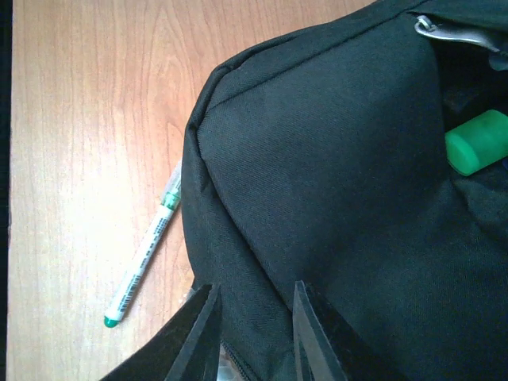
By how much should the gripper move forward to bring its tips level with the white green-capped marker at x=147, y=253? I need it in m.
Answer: 0.11
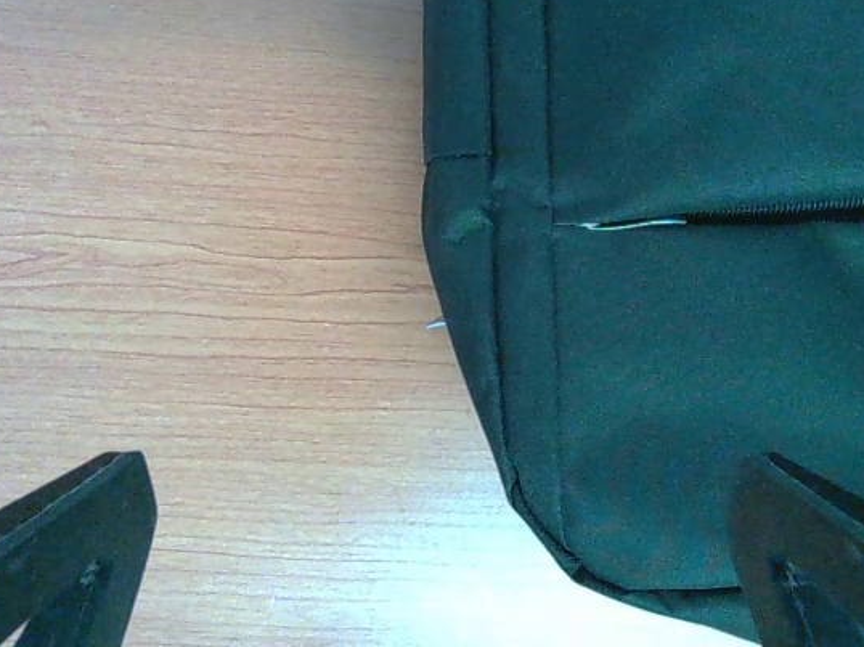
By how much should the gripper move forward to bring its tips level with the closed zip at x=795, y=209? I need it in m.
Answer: 0.11
